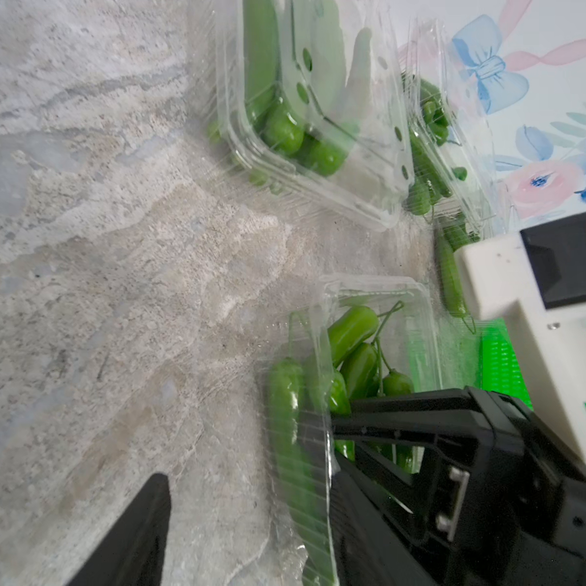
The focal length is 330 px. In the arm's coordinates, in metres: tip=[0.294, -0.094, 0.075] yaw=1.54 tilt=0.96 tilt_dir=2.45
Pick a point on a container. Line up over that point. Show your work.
Container: pixel (298, 102)
Where the gripper would land: (155, 452)
Offset right in the image ≈ 0.011 m
Offset up in the image ≈ 0.120 m
Image right, in the arm's axes = (cos(yaw), sin(yaw)) = (cos(1.54), sin(1.54)) = (0.031, 1.000)
Image up, in the arm's axes = (-sin(yaw), cos(yaw)) = (-1.000, 0.031)
Move = offset right · image right + offset up · image up = 0.011 · (0.031, 1.000) + 0.120 · (-1.000, 0.031) = (-0.120, 0.015) m
Target = tip + move = (0.294, -0.094) + (-0.120, 0.015) = (0.174, -0.079) m
Distance to move = √((-0.120)² + 0.015²) = 0.121 m
Lined up before the move (within 0.02 m)? 0.121 ≥ 0.02, so no
